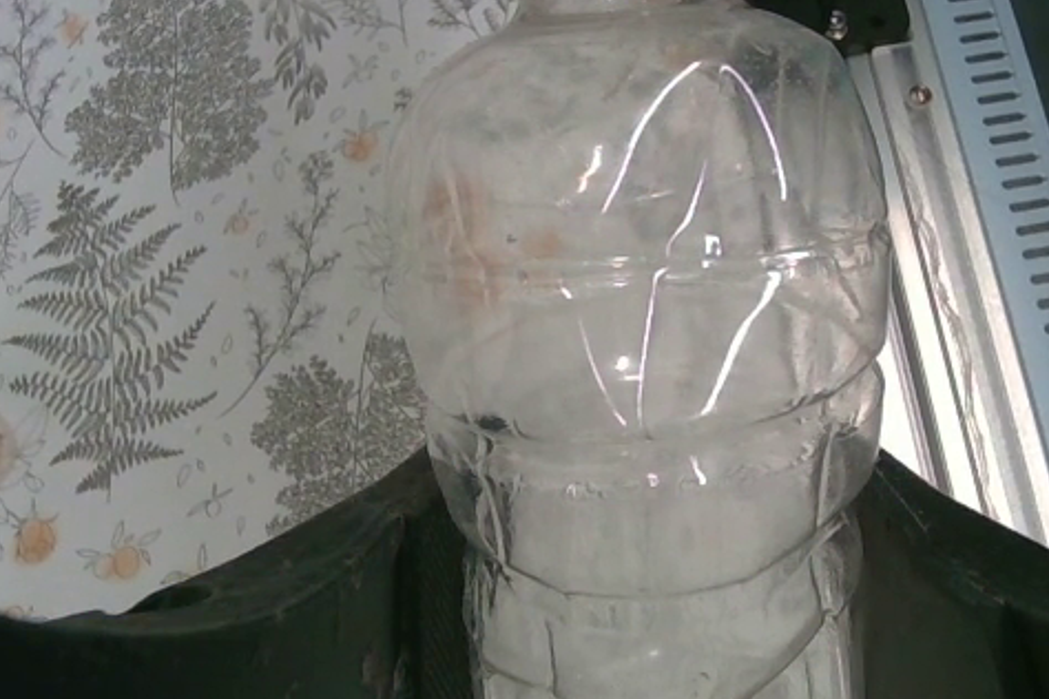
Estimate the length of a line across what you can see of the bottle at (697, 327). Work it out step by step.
True size ≈ 5.6 cm
Endpoints: (406, 327), (884, 327)
Size in pixels = 884 − 406 = 478 px
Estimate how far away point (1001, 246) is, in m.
0.370
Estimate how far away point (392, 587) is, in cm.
9.2
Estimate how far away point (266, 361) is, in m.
0.384
